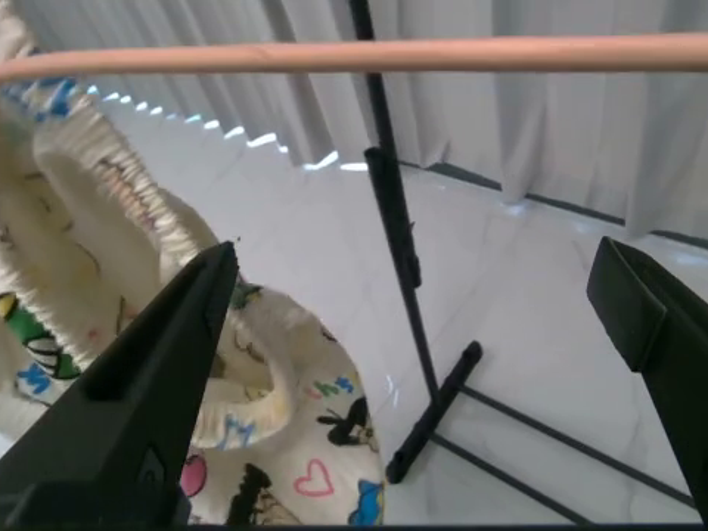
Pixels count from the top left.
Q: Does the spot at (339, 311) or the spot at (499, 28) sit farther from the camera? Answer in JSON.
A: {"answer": "spot at (339, 311)"}
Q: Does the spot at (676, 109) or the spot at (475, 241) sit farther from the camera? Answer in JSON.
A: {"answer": "spot at (475, 241)"}
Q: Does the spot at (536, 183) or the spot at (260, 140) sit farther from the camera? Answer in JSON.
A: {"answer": "spot at (260, 140)"}
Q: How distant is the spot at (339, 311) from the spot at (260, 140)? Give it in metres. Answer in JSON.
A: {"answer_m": 1.16}
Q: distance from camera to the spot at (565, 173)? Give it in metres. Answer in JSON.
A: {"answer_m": 1.45}
